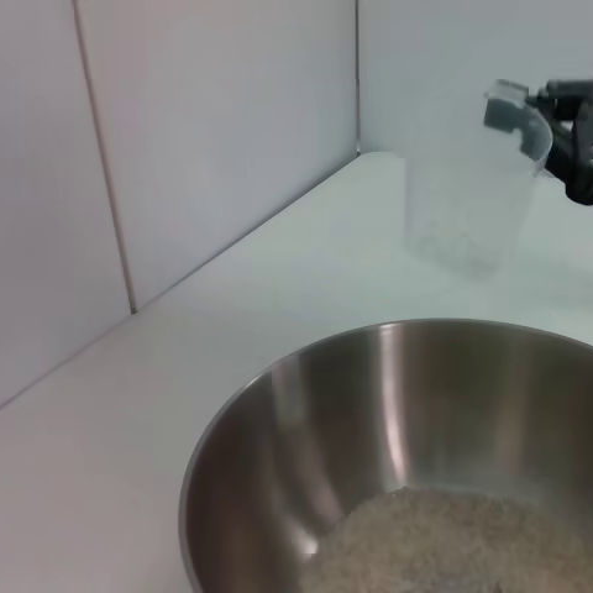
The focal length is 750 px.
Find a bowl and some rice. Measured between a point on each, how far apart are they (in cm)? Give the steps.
Bowl: at (403, 409), depth: about 40.1 cm
Rice: at (465, 544), depth: about 37.2 cm
Difference in the image plane: about 6.9 cm
Depth difference = 40.1 - 37.2 = 2.9 cm
Total distance = sqrt(difference in the image plane^2 + depth difference^2) = sqrt(6.9^2 + 2.9^2) = 7.5 cm
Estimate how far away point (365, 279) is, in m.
0.601
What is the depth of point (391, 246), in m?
0.652
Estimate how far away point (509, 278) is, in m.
0.603
